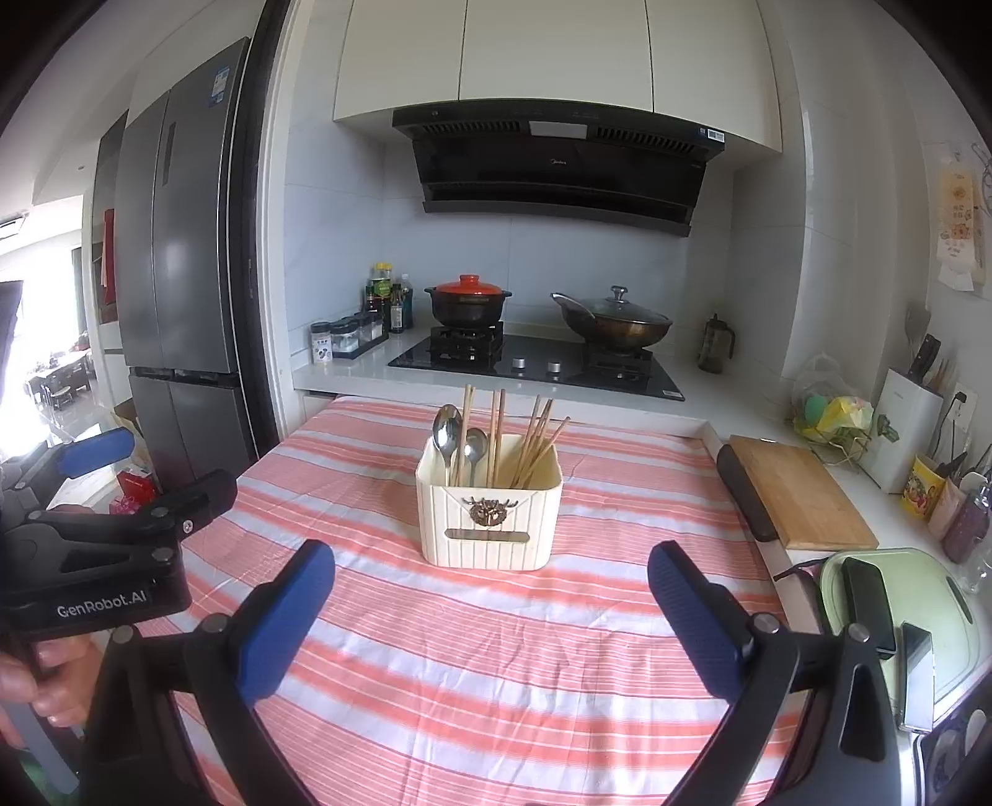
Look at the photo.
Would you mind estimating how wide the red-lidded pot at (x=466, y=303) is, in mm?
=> 204 mm
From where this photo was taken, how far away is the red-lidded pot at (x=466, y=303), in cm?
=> 99.6 cm
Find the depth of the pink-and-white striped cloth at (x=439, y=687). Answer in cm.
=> 30.4 cm
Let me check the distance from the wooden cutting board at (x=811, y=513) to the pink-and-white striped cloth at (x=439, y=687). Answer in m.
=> 0.563 m
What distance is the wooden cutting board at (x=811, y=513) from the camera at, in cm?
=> 41.5 cm
